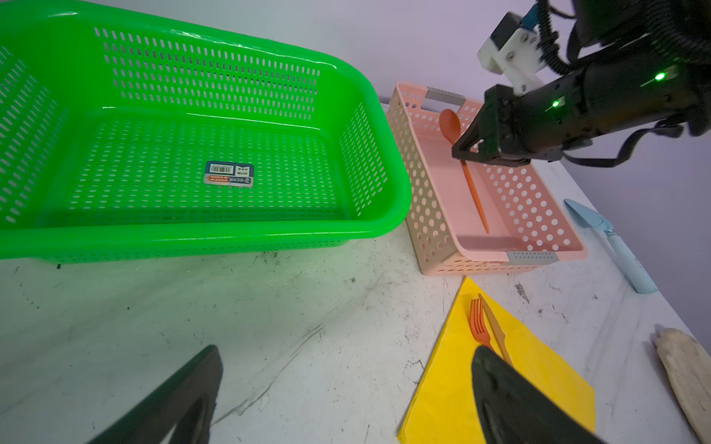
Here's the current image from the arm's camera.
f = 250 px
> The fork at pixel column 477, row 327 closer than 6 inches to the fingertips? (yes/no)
no
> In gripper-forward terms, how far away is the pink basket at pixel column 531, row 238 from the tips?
The pink basket at pixel column 531, row 238 is 26.4 centimeters ahead.
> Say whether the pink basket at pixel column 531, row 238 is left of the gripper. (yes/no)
no
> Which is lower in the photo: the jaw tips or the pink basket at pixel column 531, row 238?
In the photo, the jaw tips appear lower than the pink basket at pixel column 531, row 238.
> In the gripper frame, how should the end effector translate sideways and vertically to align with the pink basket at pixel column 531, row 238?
Go 28.3 centimeters right and 10.8 centimeters down.
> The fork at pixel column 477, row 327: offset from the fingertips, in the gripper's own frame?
You'd move 16.1 centimeters right, 16.2 centimeters down and 15.5 centimeters forward.
